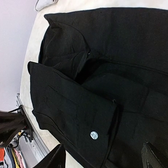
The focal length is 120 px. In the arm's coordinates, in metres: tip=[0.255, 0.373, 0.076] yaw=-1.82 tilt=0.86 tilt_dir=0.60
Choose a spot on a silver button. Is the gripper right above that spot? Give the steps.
Silver button: pixel (93, 135)
Spot straight below the gripper: (134, 135)
Offset right in the image: about -0.058 m
Offset up in the image: about -0.008 m
Image right, in the arm's axes = (cos(yaw), sin(yaw)) = (cos(-1.82), sin(-1.82)) = (-0.247, -0.969)
Image up, in the arm's axes = (-sin(yaw), cos(yaw)) = (0.969, -0.247)
Move = offset right * image right + offset up * image up = -0.058 * (-0.247, -0.969) + (-0.008) * (0.969, -0.247) = (0.007, 0.058) m
New position = tip + move = (0.255, 0.373) + (0.007, 0.058) = (0.262, 0.431) m
Distance to move = sqrt(0.007^2 + 0.058^2) = 0.058 m
Lined up (within 0.02 m)? 0.058 >= 0.02, so no
